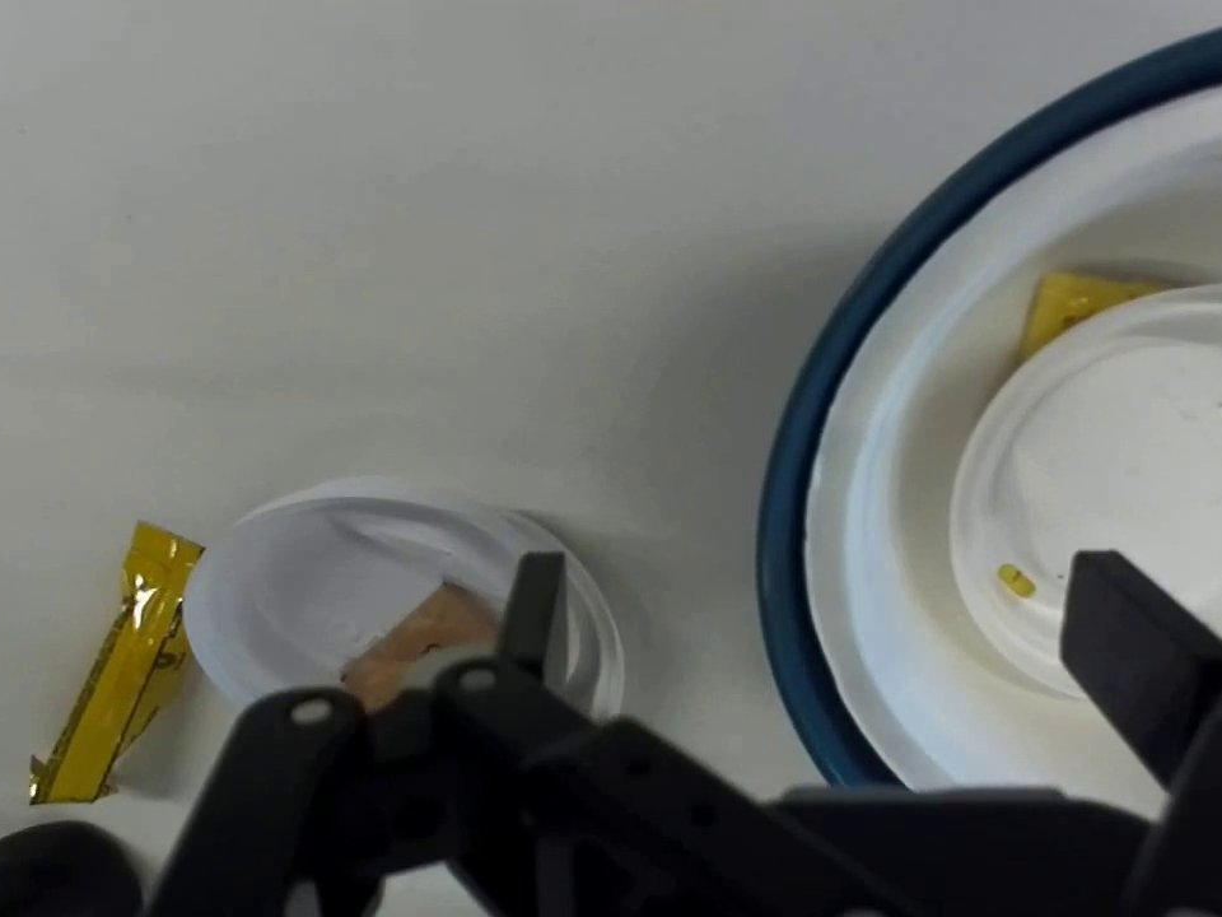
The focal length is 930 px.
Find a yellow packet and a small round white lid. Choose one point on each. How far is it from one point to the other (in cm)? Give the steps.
Yellow packet: pixel (119, 676), depth ≈ 27.3 cm
Small round white lid: pixel (1164, 446), depth ≈ 21.1 cm
Gap in the image plane ≈ 27.9 cm
Depth gap = 27.3 - 21.1 = 6.2 cm
Distance = sqrt(gap in the image plane^2 + depth gap^2) = sqrt(27.9^2 + 6.2^2) = 28.6 cm
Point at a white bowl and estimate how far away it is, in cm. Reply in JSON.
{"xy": [877, 511], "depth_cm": 19.0}
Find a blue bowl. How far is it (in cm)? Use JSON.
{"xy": [791, 511], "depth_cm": 17.6}
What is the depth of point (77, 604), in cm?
28.3
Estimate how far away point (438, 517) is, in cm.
22.6
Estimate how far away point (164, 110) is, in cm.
22.9
